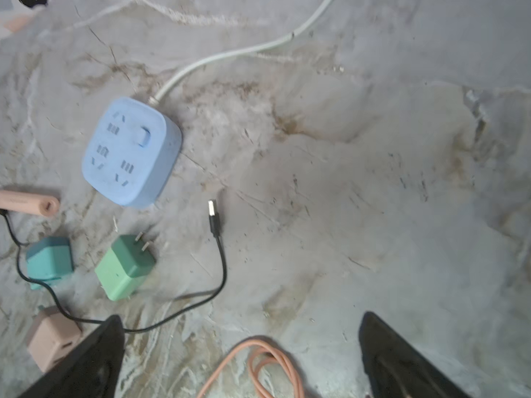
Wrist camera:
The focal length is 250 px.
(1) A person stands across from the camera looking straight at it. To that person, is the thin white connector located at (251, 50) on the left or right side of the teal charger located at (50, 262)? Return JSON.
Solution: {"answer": "left"}
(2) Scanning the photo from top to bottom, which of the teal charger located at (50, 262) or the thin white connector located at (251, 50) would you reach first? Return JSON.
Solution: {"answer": "the thin white connector"}
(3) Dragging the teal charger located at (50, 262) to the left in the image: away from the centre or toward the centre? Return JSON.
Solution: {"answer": "away from the centre"}
